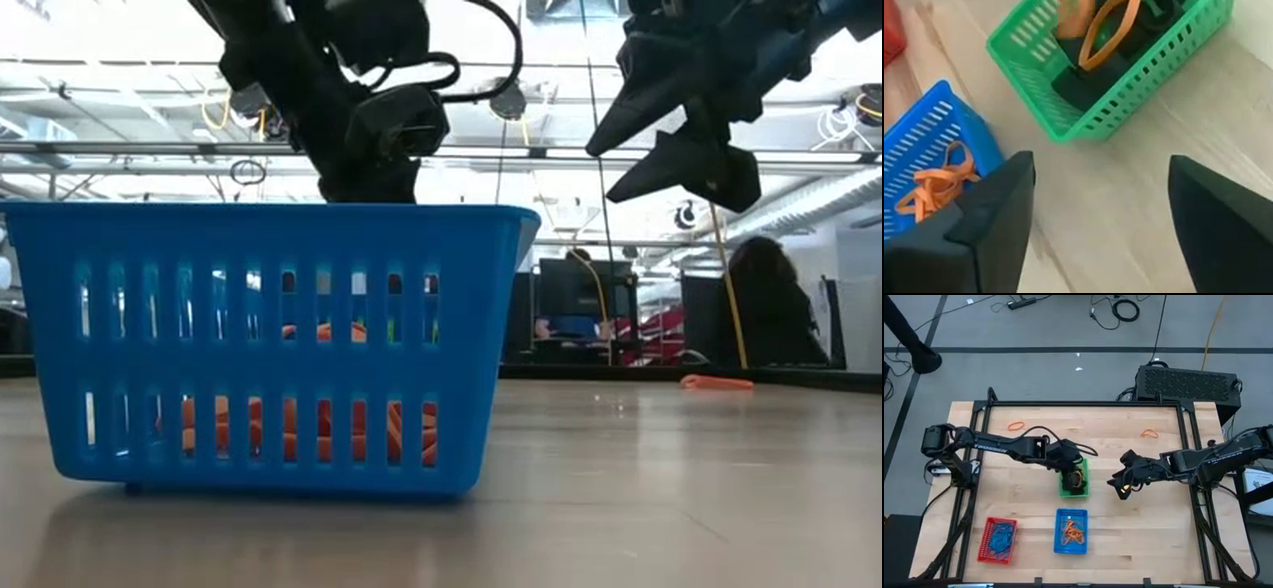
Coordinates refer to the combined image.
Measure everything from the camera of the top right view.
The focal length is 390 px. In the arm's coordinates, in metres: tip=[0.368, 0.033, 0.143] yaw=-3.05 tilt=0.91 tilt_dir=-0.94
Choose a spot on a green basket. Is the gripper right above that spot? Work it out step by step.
Green basket: at (1044, 99)
Where the gripper would land: (1226, 215)
Error right in the image ≈ -0.098 m
Error up in the image ≈ 0.078 m
Image right, in the arm's axes = (cos(yaw), sin(yaw)) = (cos(-3.05), sin(-3.05)) = (-0.996, -0.091)
Image up, in the arm's axes = (-sin(yaw), cos(yaw)) = (0.091, -0.996)
Move = error right × image right + error up × image up = -0.098 × (-0.996, -0.091) + 0.078 × (0.091, -0.996) = (0.105, -0.069) m
Goal = tip + move = (0.368, 0.033) + (0.105, -0.069) = (0.473, -0.036) m
Length of the move = √(0.105² + (-0.069)²) = 0.126 m
Lined up (within 0.02 m)? 0.126 ≥ 0.02, so no
